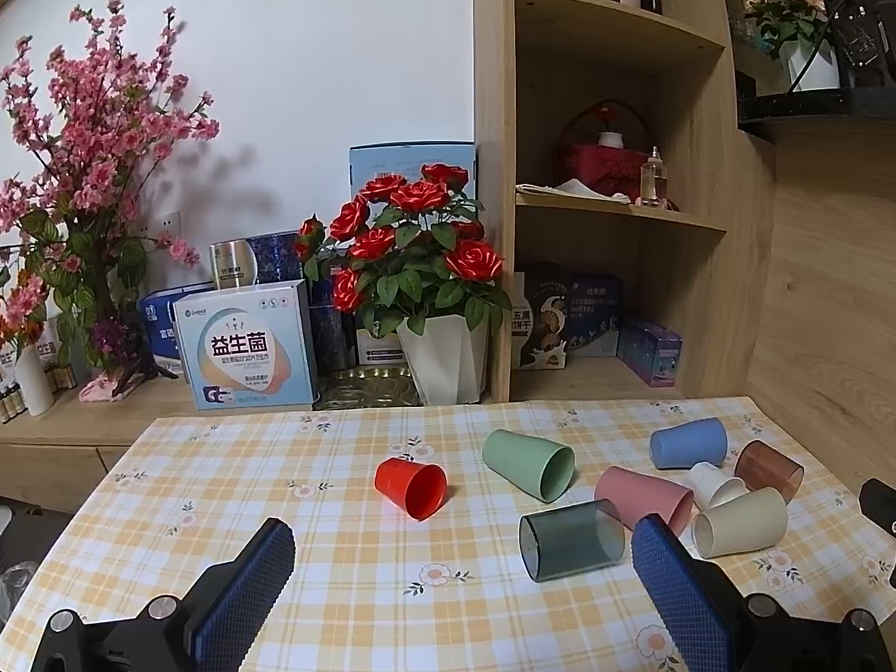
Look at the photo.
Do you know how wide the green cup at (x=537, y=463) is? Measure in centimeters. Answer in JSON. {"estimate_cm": 6}
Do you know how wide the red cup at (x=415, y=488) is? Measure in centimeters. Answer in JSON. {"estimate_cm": 6}
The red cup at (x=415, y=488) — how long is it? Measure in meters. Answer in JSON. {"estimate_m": 0.08}
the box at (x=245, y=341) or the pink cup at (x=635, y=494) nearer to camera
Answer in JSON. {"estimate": "pink cup"}
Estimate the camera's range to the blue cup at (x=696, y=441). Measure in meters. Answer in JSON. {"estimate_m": 0.52}
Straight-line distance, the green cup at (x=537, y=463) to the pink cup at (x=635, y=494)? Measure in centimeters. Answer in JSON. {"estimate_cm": 12}
